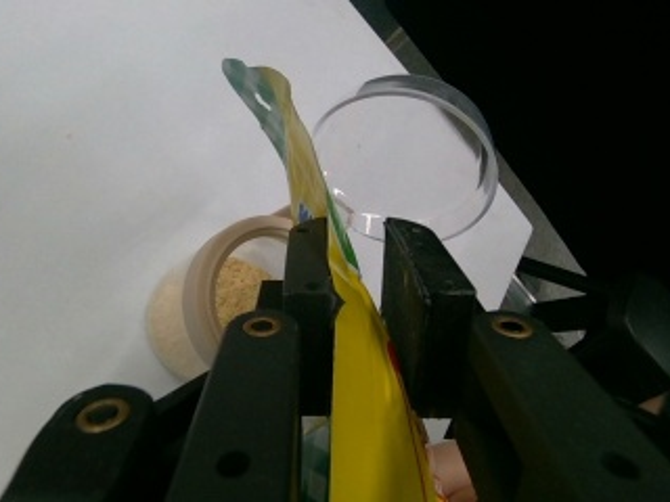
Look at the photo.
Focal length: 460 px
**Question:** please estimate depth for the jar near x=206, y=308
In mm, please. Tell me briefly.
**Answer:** The camera is 187 millimeters from the jar near x=206, y=308.

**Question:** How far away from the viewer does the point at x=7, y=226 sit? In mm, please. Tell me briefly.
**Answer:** About 229 millimeters from the camera.

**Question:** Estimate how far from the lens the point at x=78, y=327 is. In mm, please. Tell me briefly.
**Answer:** Its depth is about 237 millimeters.

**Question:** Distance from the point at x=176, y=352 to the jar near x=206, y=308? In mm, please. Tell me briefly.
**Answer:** Straight line: 93 millimeters.

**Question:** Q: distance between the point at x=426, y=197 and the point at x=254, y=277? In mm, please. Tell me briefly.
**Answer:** 118 millimeters

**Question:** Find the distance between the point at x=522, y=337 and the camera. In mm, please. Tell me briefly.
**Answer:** About 73 millimeters.

